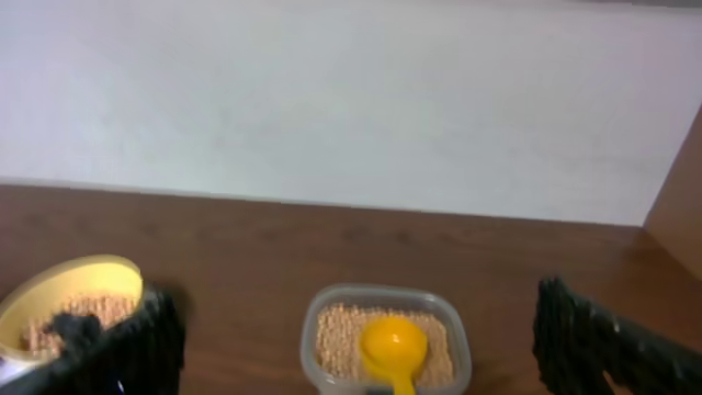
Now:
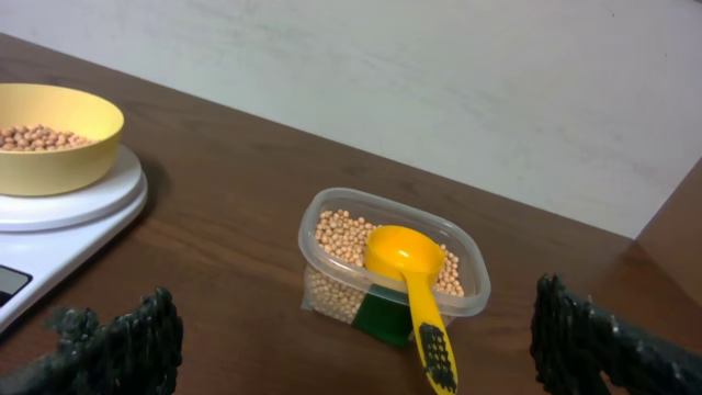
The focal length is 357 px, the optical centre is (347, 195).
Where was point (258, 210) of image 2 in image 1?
[270, 310]
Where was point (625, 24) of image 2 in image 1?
[570, 43]
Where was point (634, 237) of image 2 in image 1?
[641, 224]
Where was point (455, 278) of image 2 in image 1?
[446, 350]
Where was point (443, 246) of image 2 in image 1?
[432, 316]
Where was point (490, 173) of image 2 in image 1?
[481, 199]
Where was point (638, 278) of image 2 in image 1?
[645, 274]
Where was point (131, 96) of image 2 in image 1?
[145, 216]
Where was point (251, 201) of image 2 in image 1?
[263, 302]
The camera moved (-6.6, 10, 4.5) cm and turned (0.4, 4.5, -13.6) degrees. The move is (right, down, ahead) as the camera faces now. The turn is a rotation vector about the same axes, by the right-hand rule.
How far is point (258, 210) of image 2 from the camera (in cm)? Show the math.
Match in image 1: (270, 310)
Lens distortion: small
Corrected for the turn = (270, 310) rotated by (-0.4, -4.5, 13.6) degrees = (214, 290)
Disparity in y = 290 - 210 = 80 px
Pixels from centre = 290 - 195 = 95 px
Depth = (focal length * move down - pixels from centre * move ahead) / disparity = (357 * 10 - 95 * 4.5) / 80 = (3570 - 427.5) / 80 = 3142.5 / 80 = 39.3 cm
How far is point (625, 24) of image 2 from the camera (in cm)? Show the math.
Match in image 1: (570, 43)
Lens distortion: small
Corrected for the turn = (570, 43) rotated by (-0.4, -4.5, 13.6) degrees = (560, 104)
Disparity in y = 104 - 24 = 80 px
Pixels from centre = 104 - 195 = -91 px
Depth = (focal length * move down - pixels from centre * move ahead) / disparity = (357 * 10 - (-91) * 4.5) / 80 = (3570 - (-409.5)) / 80 = 3979.5 / 80 = 49.7 cm
